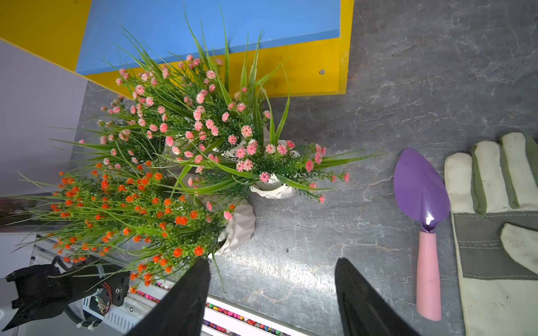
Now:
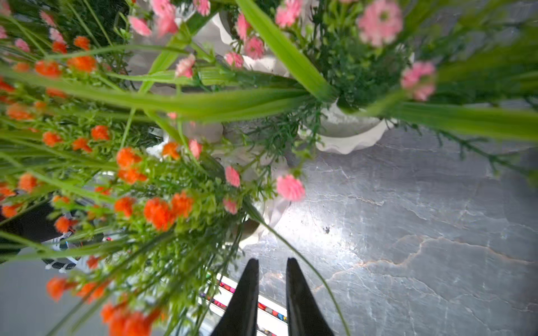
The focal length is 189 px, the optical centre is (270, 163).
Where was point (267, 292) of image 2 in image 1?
[253, 307]
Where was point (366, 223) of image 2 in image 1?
[309, 241]
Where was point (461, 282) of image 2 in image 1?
[369, 270]
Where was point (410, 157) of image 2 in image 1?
[324, 195]
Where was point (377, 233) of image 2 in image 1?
[316, 246]
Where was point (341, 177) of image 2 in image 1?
[290, 213]
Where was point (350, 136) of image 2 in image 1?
[274, 189]
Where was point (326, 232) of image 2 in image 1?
[286, 251]
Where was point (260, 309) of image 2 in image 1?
[250, 324]
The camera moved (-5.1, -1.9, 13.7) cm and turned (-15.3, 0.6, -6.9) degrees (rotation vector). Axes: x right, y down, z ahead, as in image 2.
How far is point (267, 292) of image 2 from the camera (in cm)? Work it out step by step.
Same point in image 1: (253, 307)
Lens distortion: small, but non-square pixels can throw off triangulation
Depth by eye ~ 24.4 cm
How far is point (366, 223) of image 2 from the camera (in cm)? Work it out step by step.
Same point in image 1: (309, 241)
Lens distortion: small, but non-square pixels can throw off triangulation
Depth by eye ~ 20.2 cm
